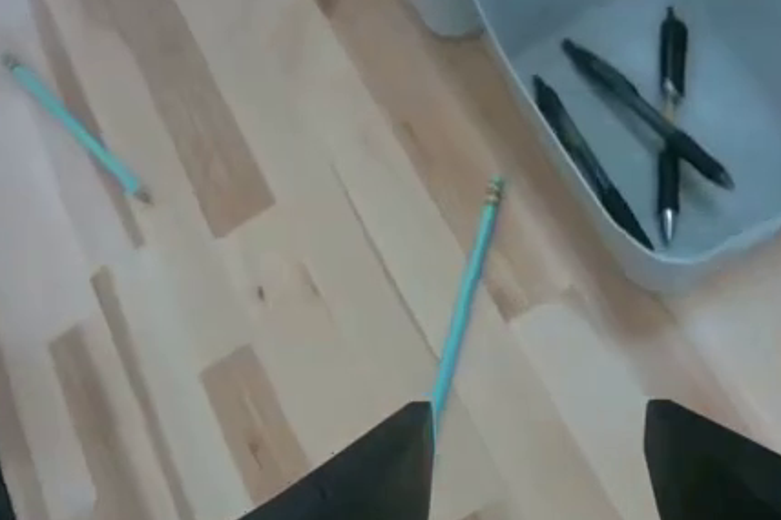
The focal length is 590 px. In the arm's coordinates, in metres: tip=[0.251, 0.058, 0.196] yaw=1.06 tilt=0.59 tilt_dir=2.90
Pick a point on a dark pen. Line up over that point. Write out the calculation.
Dark pen: at (595, 68)
Spot straight below the gripper: (570, 437)
Error right in the image ≈ 0.020 m
Error up in the image ≈ 0.212 m
Image right, in the arm's axes = (cos(yaw), sin(yaw)) = (cos(1.06), sin(1.06)) = (0.489, 0.872)
Image up, in the arm's axes = (-sin(yaw), cos(yaw)) = (-0.872, 0.489)
Move = error right × image right + error up × image up = 0.020 × (0.489, 0.872) + 0.212 × (-0.872, 0.489) = (-0.175, 0.121) m
Target = tip + move = (0.251, 0.058) + (-0.175, 0.121) = (0.076, 0.179) m
Length of the move = √((-0.175)² + 0.121²) = 0.213 m
Lined up already (within 0.02 m)? 0.213 ≥ 0.02, so no
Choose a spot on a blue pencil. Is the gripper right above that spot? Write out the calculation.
Blue pencil: at (473, 270)
Spot straight below the gripper: (570, 437)
Error right in the image ≈ -0.053 m
Error up in the image ≈ 0.093 m
Image right, in the arm's axes = (cos(yaw), sin(yaw)) = (cos(1.06), sin(1.06)) = (0.489, 0.872)
Image up, in the arm's axes = (-sin(yaw), cos(yaw)) = (-0.872, 0.489)
Move = error right × image right + error up × image up = -0.053 × (0.489, 0.872) + 0.093 × (-0.872, 0.489) = (-0.107, -0.001) m
Target = tip + move = (0.251, 0.058) + (-0.107, -0.001) = (0.144, 0.057) m
Length of the move = √((-0.107)² + (-0.001)²) = 0.107 m
Lined up (within 0.02 m)? 0.107 ≥ 0.02, so no
